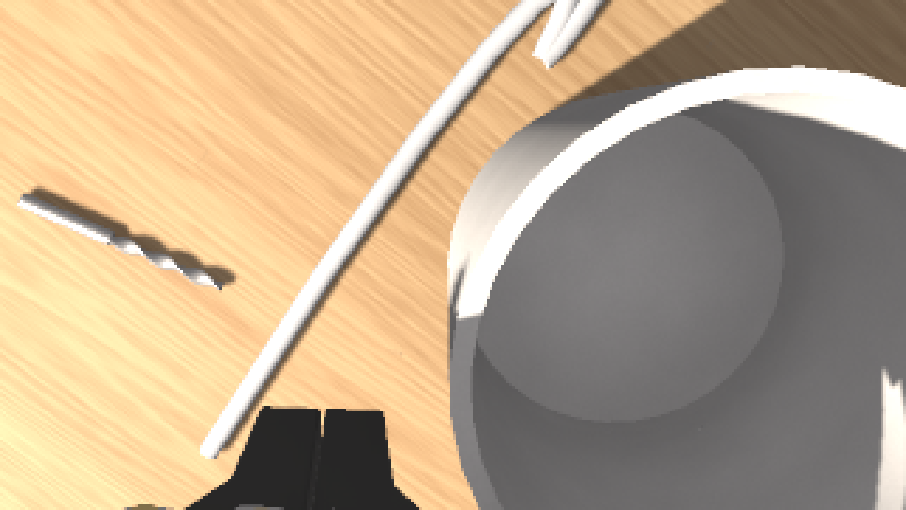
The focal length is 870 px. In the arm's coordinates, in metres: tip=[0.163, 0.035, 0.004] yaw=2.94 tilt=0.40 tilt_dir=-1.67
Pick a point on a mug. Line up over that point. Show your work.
Mug: pixel (755, 359)
Spot straight below the gripper: (368, 335)
Offset right in the image ≈ 0.094 m
Offset up in the image ≈ 0.002 m
Image right, in the arm's axes = (cos(yaw), sin(yaw)) = (cos(2.94), sin(2.94)) = (-0.980, 0.200)
Image up, in the arm's axes = (-sin(yaw), cos(yaw)) = (-0.200, -0.980)
Move = offset right × image right + offset up × image up = 0.094 × (-0.980, 0.200) + 0.002 × (-0.200, -0.980) = (-0.093, 0.017) m
Target = tip + move = (0.163, 0.035) + (-0.093, 0.017) = (0.070, 0.052) m
Length of the move = √((-0.093)² + 0.017²) = 0.095 m
Lined up already (within 0.02 m)? 0.095 ≥ 0.02, so no
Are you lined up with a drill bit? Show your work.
Drill bit: pixel (113, 240)
Spot straight below the gripper: (368, 335)
Offset right in the image ≈ -0.063 m
Offset up in the image ≈ 0.022 m
Image right, in the arm's axes = (cos(yaw), sin(yaw)) = (cos(2.94), sin(2.94)) = (-0.980, 0.200)
Image up, in the arm's axes = (-sin(yaw), cos(yaw)) = (-0.200, -0.980)
Move = offset right × image right + offset up × image up = -0.063 × (-0.980, 0.200) + 0.022 × (-0.200, -0.980) = (0.057, -0.034) m
Target = tip + move = (0.163, 0.035) + (0.057, -0.034) = (0.220, 0.001) m
Length of the move = √(0.057² + (-0.034)²) = 0.066 m
Lined up (within 0.02 m)? 0.066 ≥ 0.02, so no
